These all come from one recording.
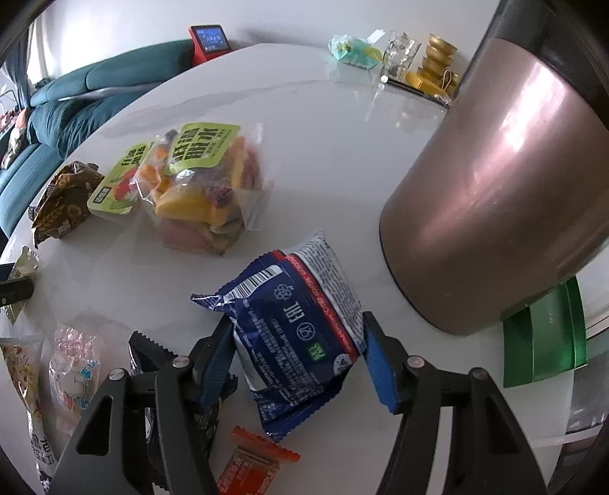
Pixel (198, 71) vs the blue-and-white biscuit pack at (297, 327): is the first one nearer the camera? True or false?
False.
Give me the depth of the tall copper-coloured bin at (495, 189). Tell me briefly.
Around 74 mm.
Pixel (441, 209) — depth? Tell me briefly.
It's roughly 106 mm from the lens.
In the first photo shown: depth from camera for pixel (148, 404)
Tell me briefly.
The camera is 58 mm from pixel (148, 404).
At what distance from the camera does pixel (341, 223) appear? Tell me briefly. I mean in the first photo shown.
172 mm or so.
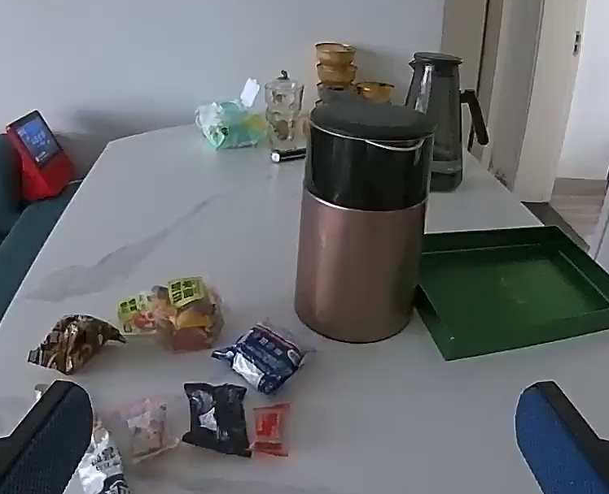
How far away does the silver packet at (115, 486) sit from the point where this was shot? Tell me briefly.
About 351 mm from the camera.
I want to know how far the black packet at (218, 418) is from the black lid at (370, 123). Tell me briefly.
Looks like 311 mm.
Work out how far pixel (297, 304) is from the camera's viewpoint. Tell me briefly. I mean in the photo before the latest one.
Close to 94 mm.
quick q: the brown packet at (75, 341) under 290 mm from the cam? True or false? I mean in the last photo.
False.
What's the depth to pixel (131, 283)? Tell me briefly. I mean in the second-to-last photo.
Maybe 123 mm.
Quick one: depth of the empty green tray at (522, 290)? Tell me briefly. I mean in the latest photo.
The camera is 644 mm from the empty green tray at (522, 290).
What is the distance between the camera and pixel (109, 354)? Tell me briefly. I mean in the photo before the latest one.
98 mm, roughly.
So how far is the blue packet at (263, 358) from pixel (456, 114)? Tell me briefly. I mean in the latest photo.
~602 mm
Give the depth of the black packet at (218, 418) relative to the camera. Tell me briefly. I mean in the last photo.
430 mm.
